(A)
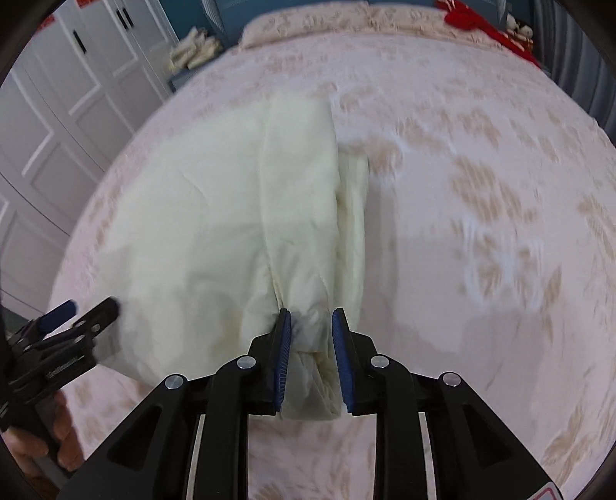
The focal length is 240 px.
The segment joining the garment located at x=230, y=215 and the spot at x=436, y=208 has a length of 8 in.
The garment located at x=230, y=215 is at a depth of 5 in.
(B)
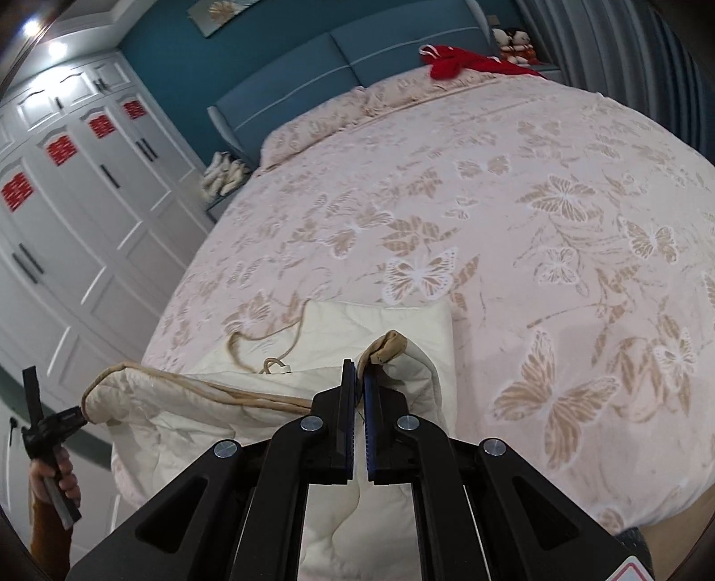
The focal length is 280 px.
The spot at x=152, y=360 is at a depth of 25 in.
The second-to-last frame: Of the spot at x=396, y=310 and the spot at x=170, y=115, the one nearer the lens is the spot at x=396, y=310.
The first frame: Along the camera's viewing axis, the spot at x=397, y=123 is 12 in out.
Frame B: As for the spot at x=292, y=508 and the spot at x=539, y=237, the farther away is the spot at x=539, y=237.
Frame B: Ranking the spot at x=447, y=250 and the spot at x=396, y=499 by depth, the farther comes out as the spot at x=447, y=250.
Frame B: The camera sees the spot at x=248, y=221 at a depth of 36 in.
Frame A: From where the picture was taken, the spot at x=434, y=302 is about 7 in away.
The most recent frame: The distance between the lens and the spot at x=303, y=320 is 16 in.
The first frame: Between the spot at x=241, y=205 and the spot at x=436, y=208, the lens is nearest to the spot at x=241, y=205.
